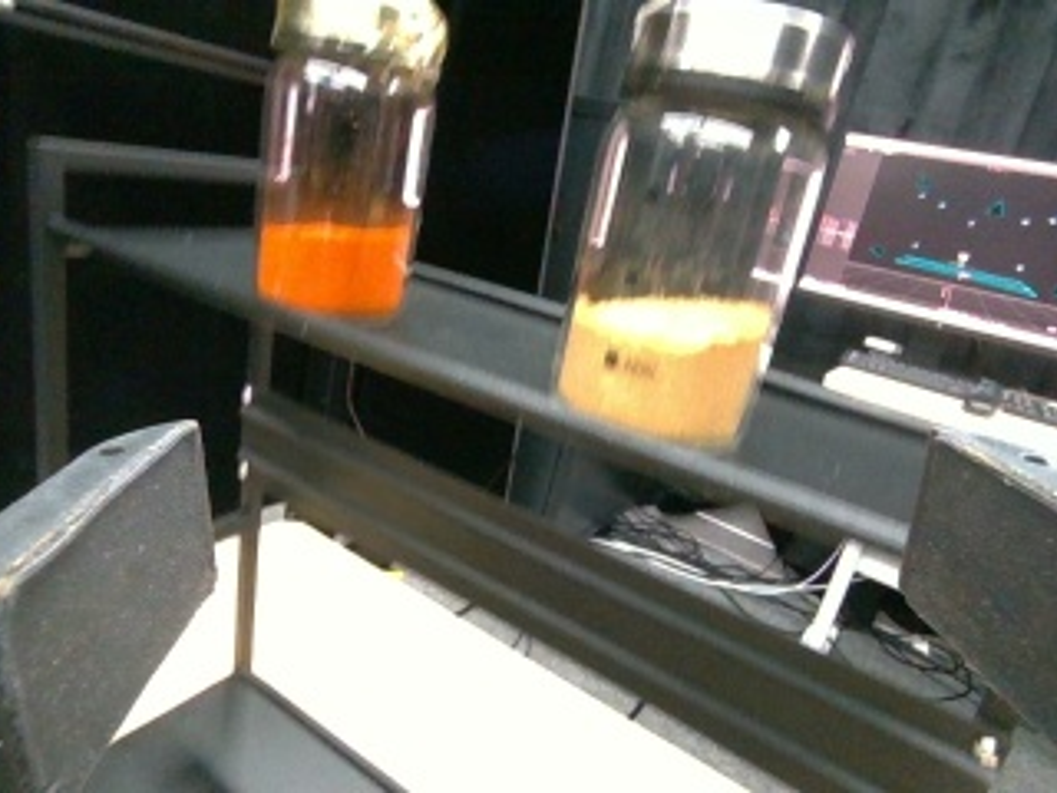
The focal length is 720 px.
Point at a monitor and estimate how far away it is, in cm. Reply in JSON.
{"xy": [1005, 249], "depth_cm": 165.6}
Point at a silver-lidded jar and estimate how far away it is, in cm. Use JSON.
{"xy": [711, 156], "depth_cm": 16.7}
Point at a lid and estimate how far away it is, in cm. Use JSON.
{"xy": [777, 44], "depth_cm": 15.9}
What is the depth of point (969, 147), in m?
1.842
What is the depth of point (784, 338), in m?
2.134
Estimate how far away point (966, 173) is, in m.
1.681
